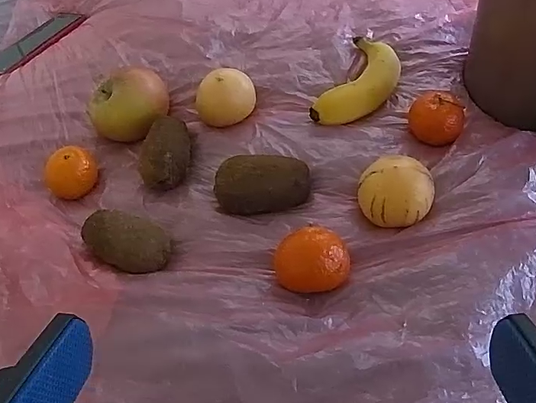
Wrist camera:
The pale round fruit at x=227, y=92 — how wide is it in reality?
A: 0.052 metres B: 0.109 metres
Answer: A
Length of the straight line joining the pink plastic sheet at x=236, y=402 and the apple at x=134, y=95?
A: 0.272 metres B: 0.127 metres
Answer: A
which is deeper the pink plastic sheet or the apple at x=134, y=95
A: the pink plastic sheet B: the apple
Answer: B
